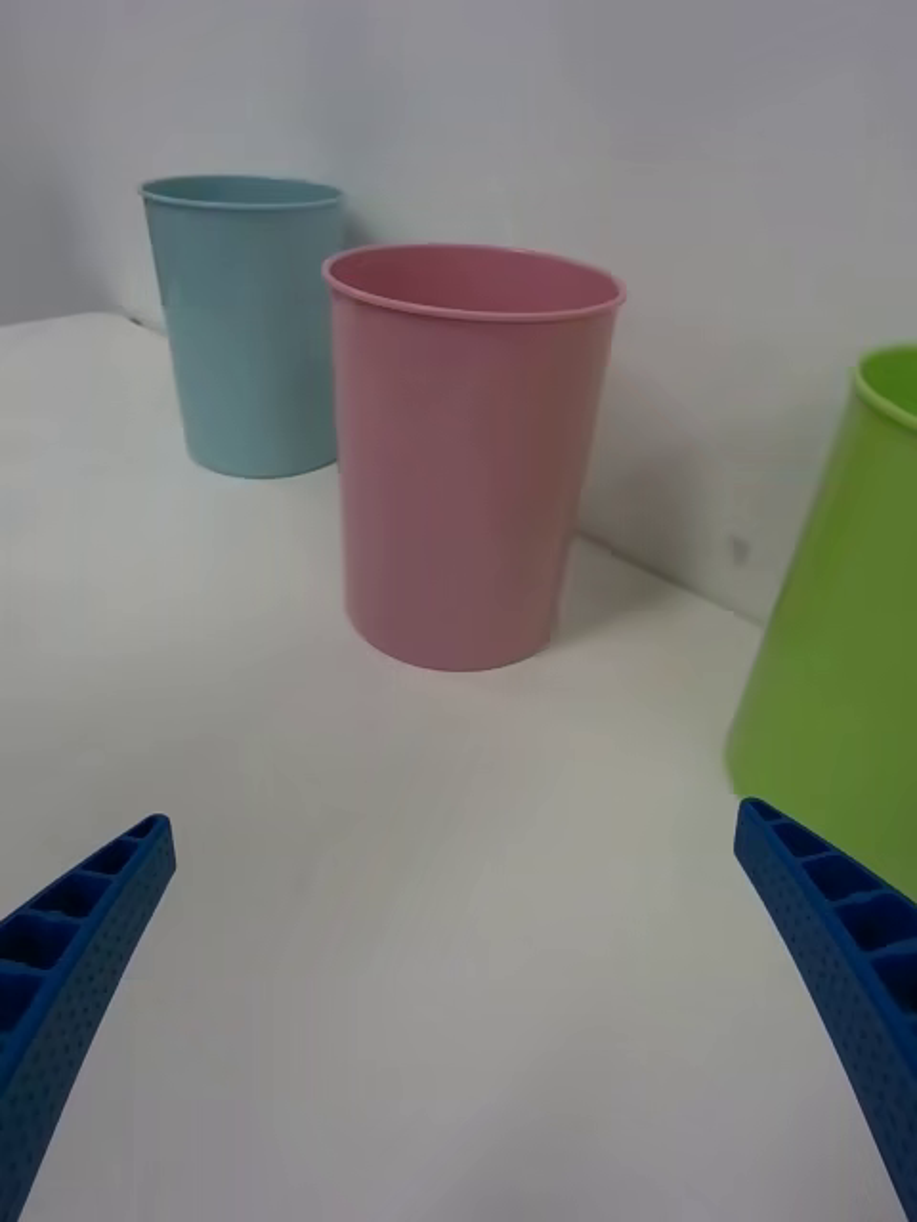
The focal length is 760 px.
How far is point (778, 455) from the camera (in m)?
0.486
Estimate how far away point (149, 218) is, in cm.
57.0
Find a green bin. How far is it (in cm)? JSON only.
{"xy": [841, 631], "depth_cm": 31.2}
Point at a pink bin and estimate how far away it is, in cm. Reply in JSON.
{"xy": [476, 459], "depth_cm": 38.6}
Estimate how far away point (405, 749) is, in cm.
42.1
